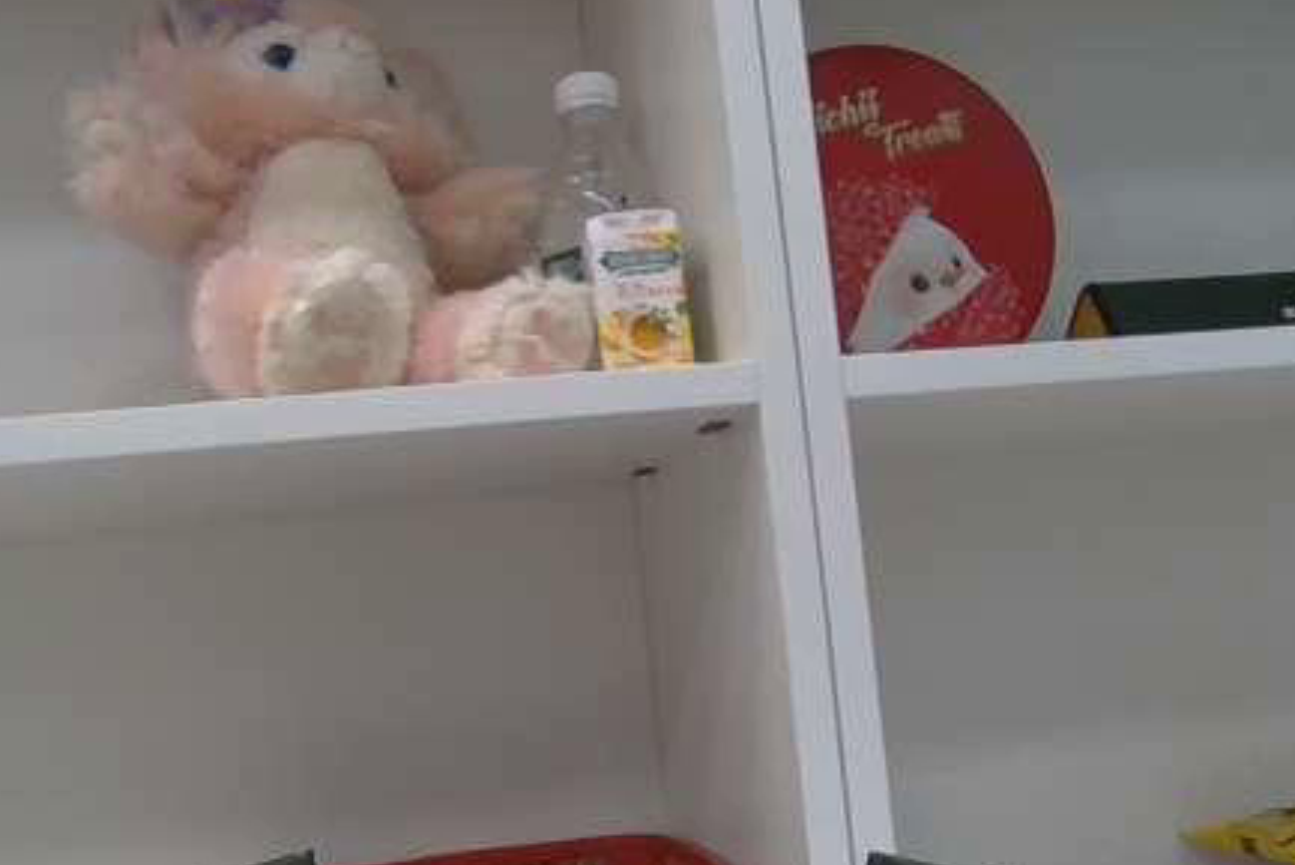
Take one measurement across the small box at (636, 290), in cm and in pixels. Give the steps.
True size ≈ 4.0 cm
Opposite edges: (593, 295), (682, 285)
Size in the image = sqrt((682 - 593)^2 + (295 - 285)^2) = 90 px
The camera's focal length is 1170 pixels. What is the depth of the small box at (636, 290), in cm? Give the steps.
Distance from the camera = focal length * true size / size in the image = 1170 * 4.0 / 90 = 52.0 cm
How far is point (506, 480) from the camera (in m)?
0.64
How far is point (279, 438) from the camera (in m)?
0.45
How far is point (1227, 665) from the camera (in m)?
0.77
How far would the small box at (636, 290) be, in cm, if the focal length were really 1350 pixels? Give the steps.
Distance from the camera = focal length * true size / size in the image = 1350 * 4.0 / 90 = 60.0 cm
